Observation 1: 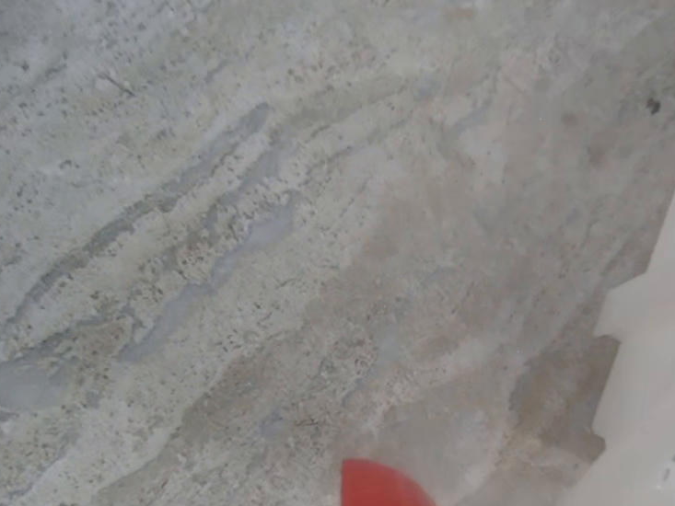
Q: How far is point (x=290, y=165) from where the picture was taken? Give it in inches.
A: About 7.8 inches
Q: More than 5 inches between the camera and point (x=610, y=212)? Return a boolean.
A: True
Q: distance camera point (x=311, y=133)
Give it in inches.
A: About 7.9 inches
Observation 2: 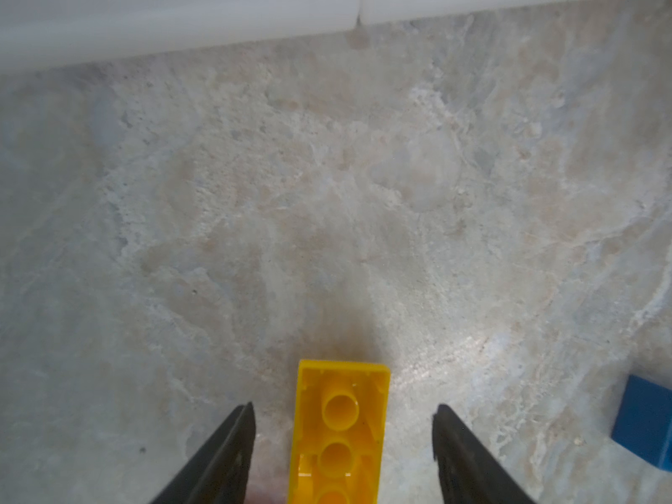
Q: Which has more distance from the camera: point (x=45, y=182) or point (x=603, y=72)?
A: Point (x=603, y=72)
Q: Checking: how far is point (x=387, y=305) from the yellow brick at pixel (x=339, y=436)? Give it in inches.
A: About 1.9 inches
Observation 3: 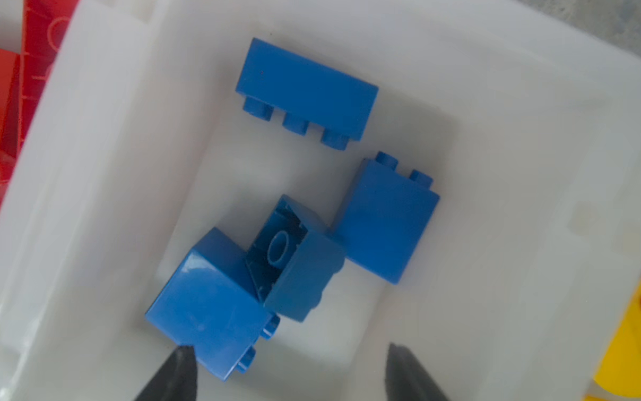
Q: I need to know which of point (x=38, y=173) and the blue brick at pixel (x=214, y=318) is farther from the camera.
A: The blue brick at pixel (x=214, y=318)
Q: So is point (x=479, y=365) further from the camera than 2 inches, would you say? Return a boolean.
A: True
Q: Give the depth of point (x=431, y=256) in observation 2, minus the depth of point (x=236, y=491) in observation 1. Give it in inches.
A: -2.1 inches
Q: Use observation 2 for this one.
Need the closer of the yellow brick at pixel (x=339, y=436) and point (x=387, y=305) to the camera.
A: The yellow brick at pixel (x=339, y=436)
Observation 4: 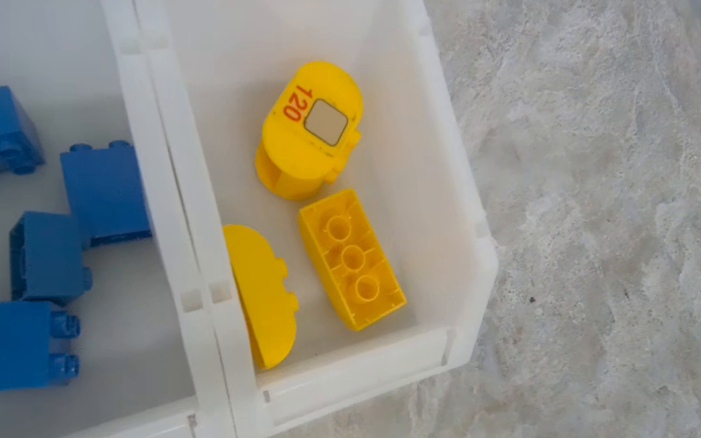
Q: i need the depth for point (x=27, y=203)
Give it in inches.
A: About 9.2 inches
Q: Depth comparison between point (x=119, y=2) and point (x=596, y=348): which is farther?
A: Point (x=596, y=348)
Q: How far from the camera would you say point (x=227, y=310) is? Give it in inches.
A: About 6.7 inches
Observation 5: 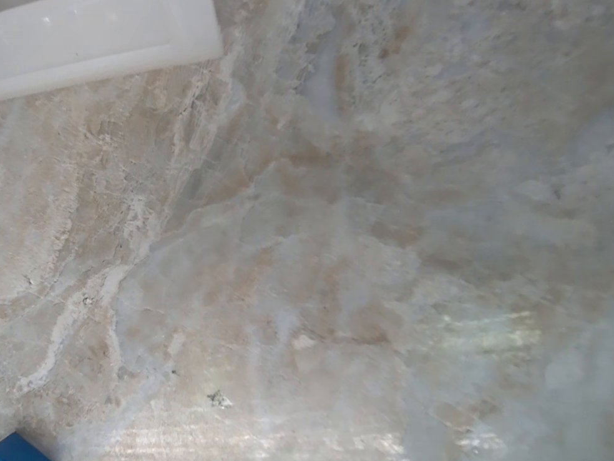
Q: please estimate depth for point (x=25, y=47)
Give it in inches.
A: About 5.2 inches
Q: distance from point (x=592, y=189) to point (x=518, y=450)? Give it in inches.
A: About 3.3 inches
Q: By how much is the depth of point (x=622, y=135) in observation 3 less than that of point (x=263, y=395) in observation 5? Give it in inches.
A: 3.5 inches
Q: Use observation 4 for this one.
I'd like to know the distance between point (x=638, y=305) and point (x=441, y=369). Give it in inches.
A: About 7.1 inches
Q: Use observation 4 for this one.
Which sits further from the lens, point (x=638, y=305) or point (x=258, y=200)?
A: Point (x=638, y=305)
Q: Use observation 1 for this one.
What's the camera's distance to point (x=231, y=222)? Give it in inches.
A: About 7.7 inches
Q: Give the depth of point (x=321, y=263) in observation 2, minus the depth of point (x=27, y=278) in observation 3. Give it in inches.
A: 1.3 inches
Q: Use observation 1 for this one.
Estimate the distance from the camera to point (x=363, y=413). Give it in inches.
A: About 7.1 inches
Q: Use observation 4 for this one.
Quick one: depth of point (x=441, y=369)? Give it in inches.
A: About 9.3 inches
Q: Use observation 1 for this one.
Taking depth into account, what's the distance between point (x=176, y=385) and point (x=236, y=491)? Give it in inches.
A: About 1.3 inches
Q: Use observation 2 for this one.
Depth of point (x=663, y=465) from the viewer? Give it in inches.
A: About 4.6 inches
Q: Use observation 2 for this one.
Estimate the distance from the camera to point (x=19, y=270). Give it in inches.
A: About 4.2 inches
